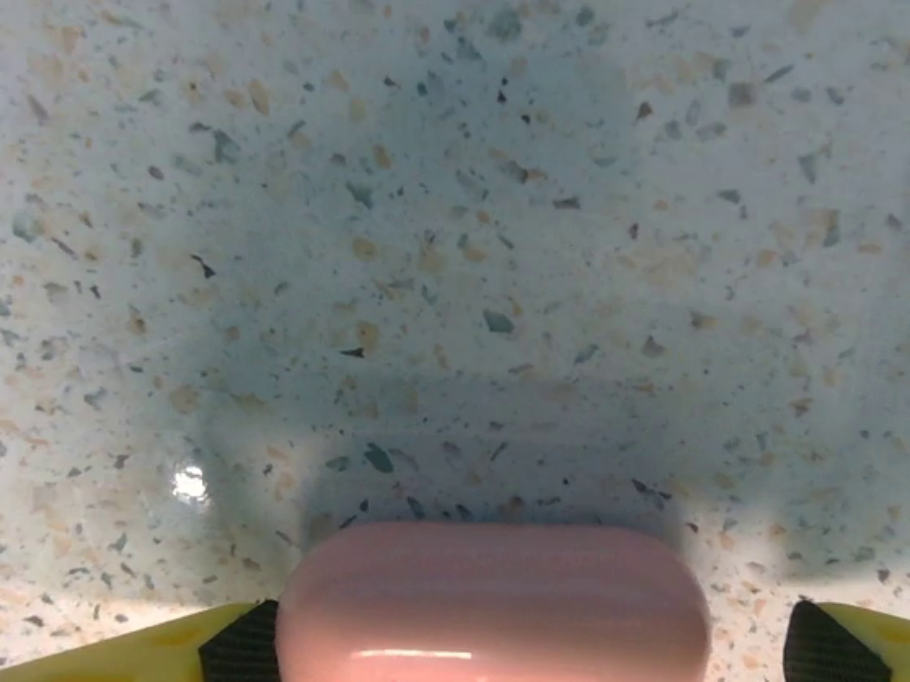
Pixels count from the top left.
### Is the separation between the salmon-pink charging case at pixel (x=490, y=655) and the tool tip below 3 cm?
yes

